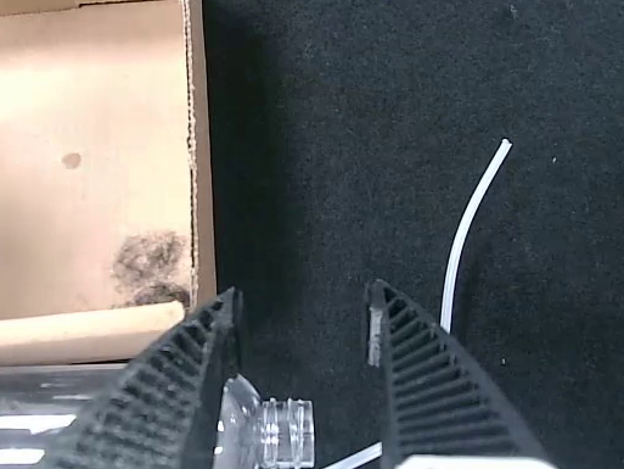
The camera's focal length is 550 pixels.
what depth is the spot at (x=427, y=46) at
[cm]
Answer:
About 22.3 cm.
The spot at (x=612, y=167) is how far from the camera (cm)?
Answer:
About 20.5 cm.
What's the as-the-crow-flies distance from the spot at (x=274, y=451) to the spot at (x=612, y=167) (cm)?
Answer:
About 15.6 cm.
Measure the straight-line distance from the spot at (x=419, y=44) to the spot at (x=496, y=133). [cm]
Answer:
About 4.8 cm.
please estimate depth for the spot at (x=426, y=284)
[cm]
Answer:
About 19.1 cm.
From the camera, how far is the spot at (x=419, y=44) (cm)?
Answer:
About 22.3 cm.
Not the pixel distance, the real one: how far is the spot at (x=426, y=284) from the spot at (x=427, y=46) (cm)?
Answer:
About 9.7 cm.
